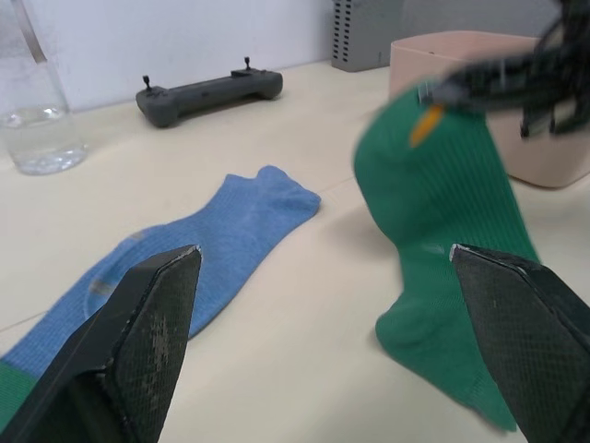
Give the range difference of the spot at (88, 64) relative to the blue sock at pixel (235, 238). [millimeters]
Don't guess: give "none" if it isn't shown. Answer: 231 mm
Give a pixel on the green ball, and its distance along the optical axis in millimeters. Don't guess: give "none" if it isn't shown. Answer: none
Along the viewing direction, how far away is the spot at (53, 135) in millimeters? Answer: 359 mm
